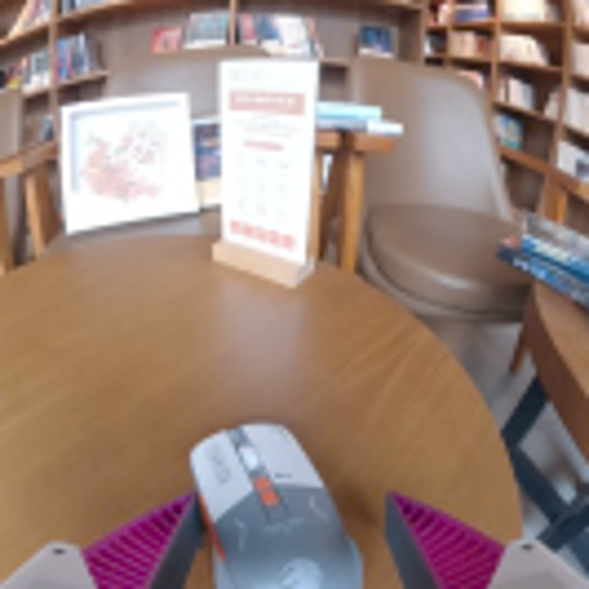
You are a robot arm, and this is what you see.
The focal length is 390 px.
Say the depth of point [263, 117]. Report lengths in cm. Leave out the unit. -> 32.8
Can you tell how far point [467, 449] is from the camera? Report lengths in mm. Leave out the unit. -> 228
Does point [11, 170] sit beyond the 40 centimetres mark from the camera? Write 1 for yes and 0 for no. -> 1
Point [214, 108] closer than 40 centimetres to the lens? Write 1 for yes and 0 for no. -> 0
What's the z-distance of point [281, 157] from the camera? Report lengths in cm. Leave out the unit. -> 33.9
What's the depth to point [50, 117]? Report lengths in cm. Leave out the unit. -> 151.5
